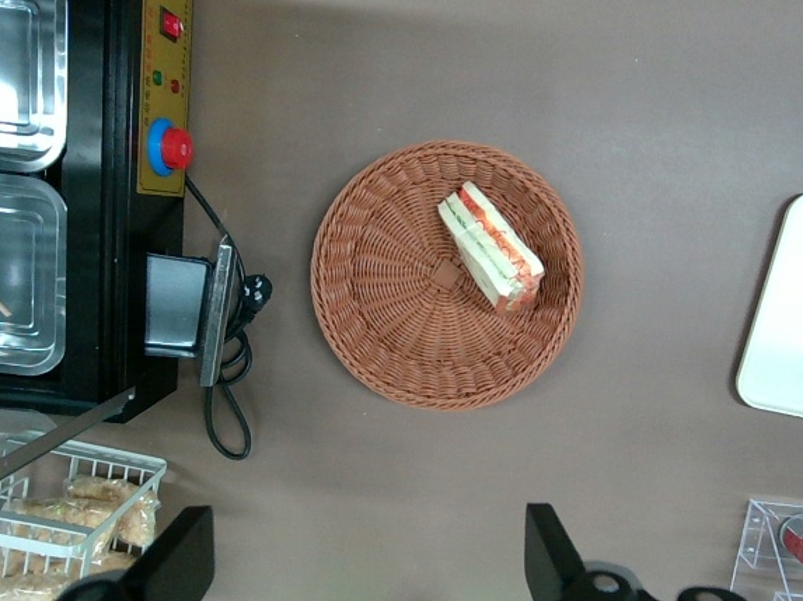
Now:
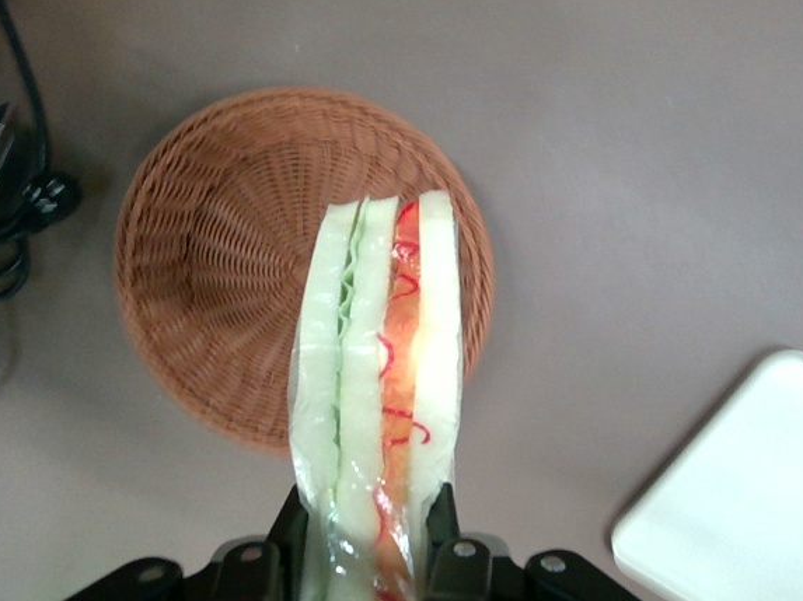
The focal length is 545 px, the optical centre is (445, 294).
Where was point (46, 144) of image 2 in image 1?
[240, 260]
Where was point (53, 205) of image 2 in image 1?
[260, 295]
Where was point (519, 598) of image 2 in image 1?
on the gripper
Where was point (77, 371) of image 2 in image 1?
[302, 415]
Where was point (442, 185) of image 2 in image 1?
[513, 172]
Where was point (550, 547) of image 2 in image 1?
[693, 418]
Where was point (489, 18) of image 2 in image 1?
[497, 59]
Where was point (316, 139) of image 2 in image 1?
[415, 182]
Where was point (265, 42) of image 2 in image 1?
[358, 135]
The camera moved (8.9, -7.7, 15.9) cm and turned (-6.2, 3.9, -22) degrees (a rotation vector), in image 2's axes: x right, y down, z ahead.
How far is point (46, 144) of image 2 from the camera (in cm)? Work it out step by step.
Same point in image 1: (240, 260)
Lens distortion: small
Corrected for the turn = (240, 260) rotated by (6.2, -3.9, 22) degrees = (233, 114)
Parallax in x = 233 − 46 = 187 px
Pixels from centre = 233 − 445 = -212 px
Depth = (focal length × move right − pixels from centre × move ahead) ÷ parallax = (545 × 8.9 − (-212) × 15.9) ÷ 187 = (4850.5 − (-3370.8)) ÷ 187 = 8221.3 ÷ 187 = 44.0 cm
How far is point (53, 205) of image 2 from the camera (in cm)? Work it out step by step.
Same point in image 1: (260, 295)
Lens distortion: small
Corrected for the turn = (260, 295) rotated by (6.2, -3.9, 22) degrees = (241, 157)
Parallax in x = 241 − 53 = 188 px
Pixels from centre = 241 − 445 = -204 px
Depth = (focal length × move right − pixels from centre × move ahead) ÷ parallax = (545 × 8.9 − (-204) × 15.9) ÷ 188 = (4850.5 − (-3243.6)) ÷ 188 = 8094.1 ÷ 188 = 43.1 cm
